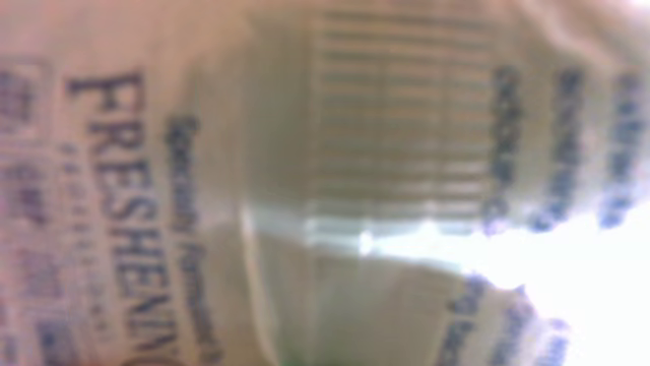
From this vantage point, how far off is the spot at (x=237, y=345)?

It's roughly 4 cm from the lens.

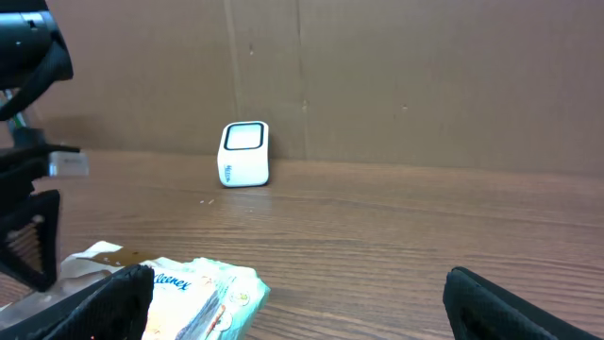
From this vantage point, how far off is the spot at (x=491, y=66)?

It's roughly 50 cm from the lens.

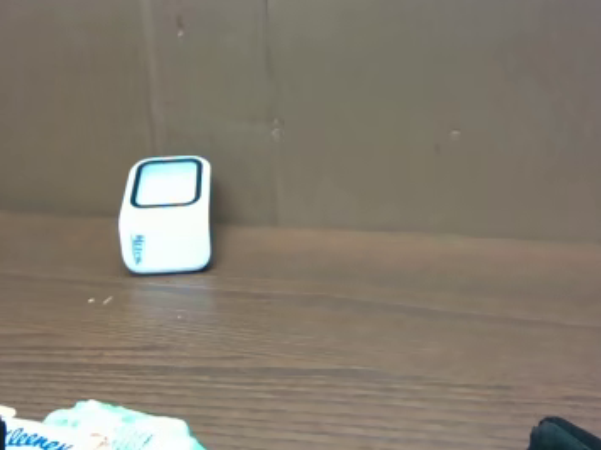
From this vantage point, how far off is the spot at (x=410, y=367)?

It's roughly 41 cm from the lens.

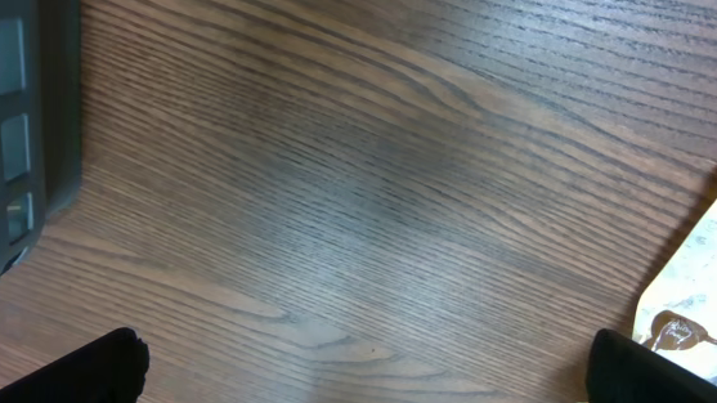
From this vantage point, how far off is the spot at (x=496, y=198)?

It's roughly 20 cm from the lens.

